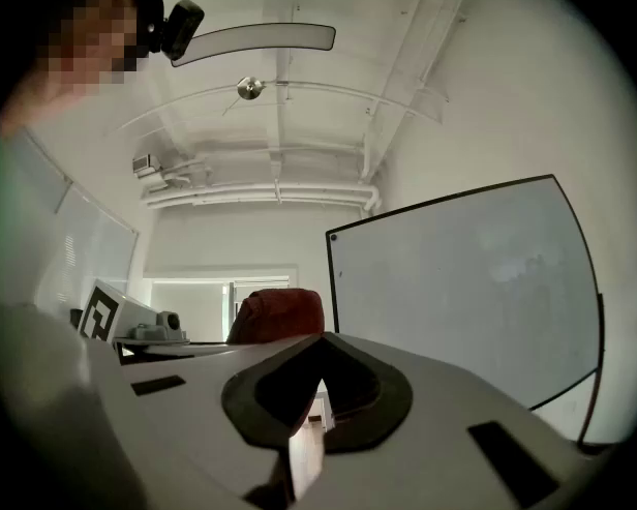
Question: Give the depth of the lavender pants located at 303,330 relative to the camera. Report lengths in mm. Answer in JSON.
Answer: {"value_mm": null}

